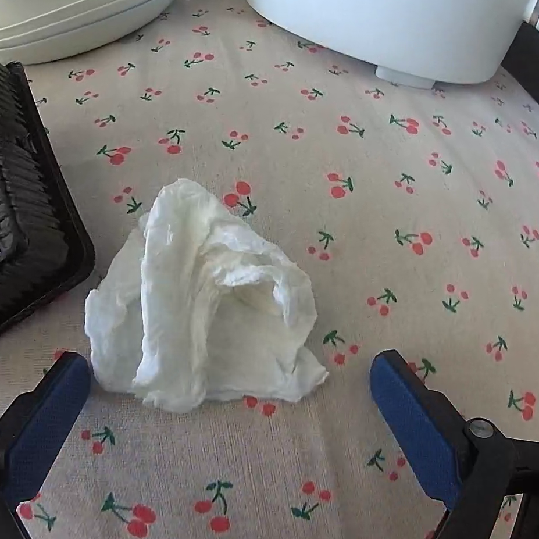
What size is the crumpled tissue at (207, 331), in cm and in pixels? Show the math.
Real size ≈ 5.9 cm
Endpoints: (151, 405), (274, 244)
Apparent size = √((274 - 151)² + (405 - 244)²) = 203 px
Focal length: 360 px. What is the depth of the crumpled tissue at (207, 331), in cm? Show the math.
Distance from the camera = focal length · real size / apparent size = 360 · 5.9 / 203 = 10.5 cm
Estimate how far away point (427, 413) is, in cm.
7.4
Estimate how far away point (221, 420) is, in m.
0.105
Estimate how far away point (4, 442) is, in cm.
6.1
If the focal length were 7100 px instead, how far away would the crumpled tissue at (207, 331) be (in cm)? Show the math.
Distance from the camera = focal length · real size / apparent size = 7100 · 5.9 / 203 = 206.4 cm
